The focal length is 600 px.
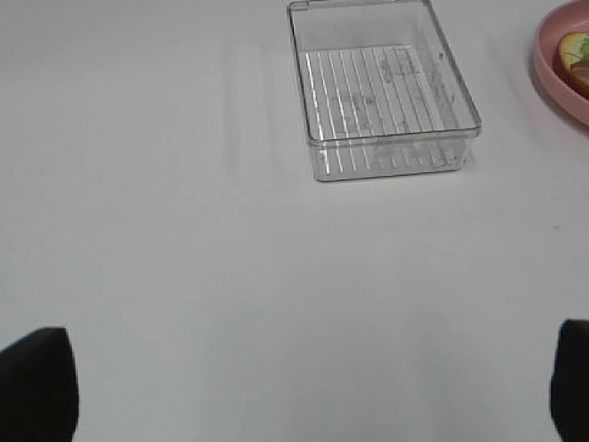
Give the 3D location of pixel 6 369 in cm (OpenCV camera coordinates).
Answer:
(-4.6, 2.4, 9.9)

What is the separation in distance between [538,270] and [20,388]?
39.1cm

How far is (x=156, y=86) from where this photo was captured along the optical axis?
21.99 inches

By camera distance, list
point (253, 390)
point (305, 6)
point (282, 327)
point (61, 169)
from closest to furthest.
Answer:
point (253, 390) < point (282, 327) < point (61, 169) < point (305, 6)

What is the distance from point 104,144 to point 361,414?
307 millimetres

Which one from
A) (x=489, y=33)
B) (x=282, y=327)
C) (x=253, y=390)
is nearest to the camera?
(x=253, y=390)

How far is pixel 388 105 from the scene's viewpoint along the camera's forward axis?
1.763 feet

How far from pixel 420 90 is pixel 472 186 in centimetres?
12.1

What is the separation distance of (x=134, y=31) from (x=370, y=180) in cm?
30.2

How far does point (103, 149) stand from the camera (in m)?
0.507

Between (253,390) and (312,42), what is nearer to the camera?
(253,390)

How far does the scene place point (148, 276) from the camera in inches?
16.85

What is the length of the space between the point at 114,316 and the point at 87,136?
18.3cm

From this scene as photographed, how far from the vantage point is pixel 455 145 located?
462 millimetres

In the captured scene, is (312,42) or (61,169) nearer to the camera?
(61,169)

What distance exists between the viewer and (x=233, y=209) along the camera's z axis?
1.525 feet

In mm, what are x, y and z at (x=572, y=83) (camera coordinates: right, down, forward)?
(243, -120, 520)

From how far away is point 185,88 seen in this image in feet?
1.823

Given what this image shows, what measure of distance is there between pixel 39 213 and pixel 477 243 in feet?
1.082

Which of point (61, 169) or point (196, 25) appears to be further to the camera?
point (196, 25)

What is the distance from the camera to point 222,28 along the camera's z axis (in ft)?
2.014

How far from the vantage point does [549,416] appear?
0.359 metres

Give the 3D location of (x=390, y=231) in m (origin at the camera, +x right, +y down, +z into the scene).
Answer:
(0.072, 0.008, 0.449)
